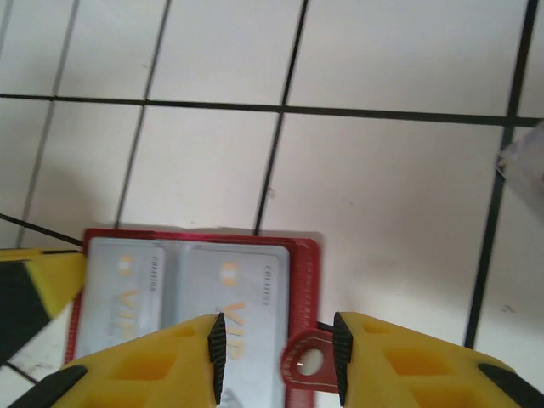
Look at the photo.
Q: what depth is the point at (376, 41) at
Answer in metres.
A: 0.157
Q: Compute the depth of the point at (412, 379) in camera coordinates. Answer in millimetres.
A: 58
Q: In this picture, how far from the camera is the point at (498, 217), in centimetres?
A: 12.8
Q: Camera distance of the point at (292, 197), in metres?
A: 0.165
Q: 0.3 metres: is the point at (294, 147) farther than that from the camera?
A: no
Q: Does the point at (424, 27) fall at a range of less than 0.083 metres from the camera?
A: no
